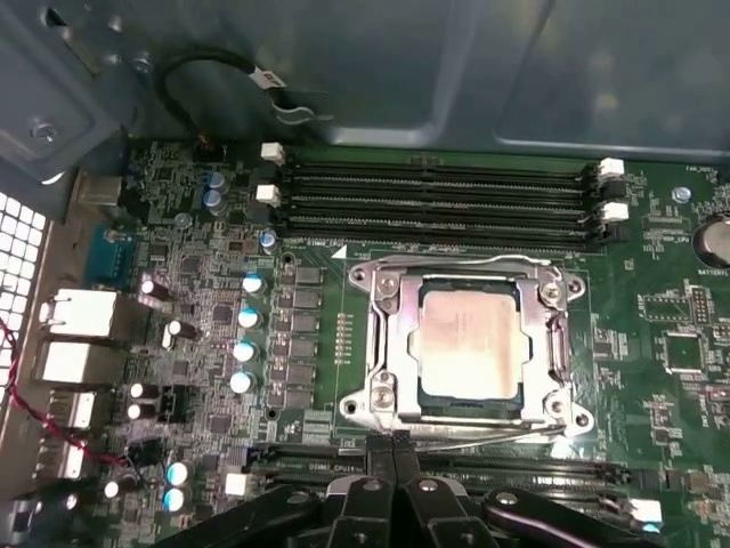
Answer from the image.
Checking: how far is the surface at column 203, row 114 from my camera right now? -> 19.6 centimetres
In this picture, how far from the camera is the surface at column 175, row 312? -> 19.6 centimetres
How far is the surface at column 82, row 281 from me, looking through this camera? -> 18.6 centimetres
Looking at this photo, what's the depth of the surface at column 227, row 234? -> 20.5 centimetres
